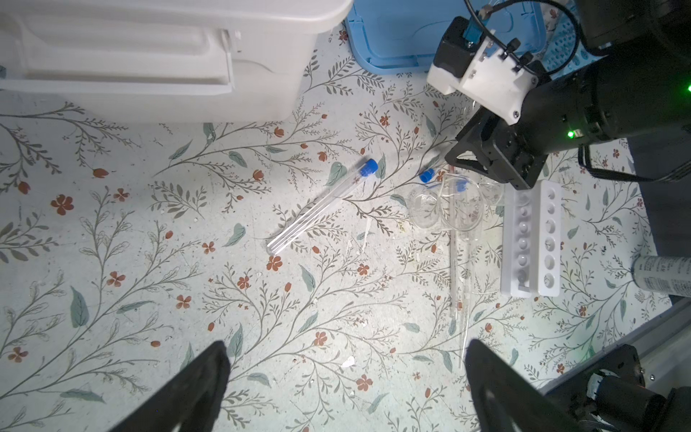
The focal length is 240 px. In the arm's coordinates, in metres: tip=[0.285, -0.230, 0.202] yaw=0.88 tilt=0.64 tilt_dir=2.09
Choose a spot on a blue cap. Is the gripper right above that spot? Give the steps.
Blue cap: pixel (370, 167)
Spot straight below the gripper: (300, 285)
Offset right in the picture ≈ 0.080 m
Offset up in the picture ≈ 0.130 m
Picture right, in the arm's axes = (cos(yaw), sin(yaw)) = (cos(0.88), sin(0.88)) = (0.637, 0.771)
Picture up, in the arm's axes = (-sin(yaw), cos(yaw)) = (-0.771, 0.637)
Move = offset right × picture right + offset up × picture up = 0.080 × (0.637, 0.771) + 0.130 × (-0.771, 0.637) = (-0.049, 0.144) m
Target = tip + move = (0.285, -0.230) + (-0.049, 0.144) = (0.236, -0.086) m
Length of the move = √((-0.049)² + 0.144²) = 0.152 m
Lined up (within 0.02 m)? 0.152 ≥ 0.02, so no
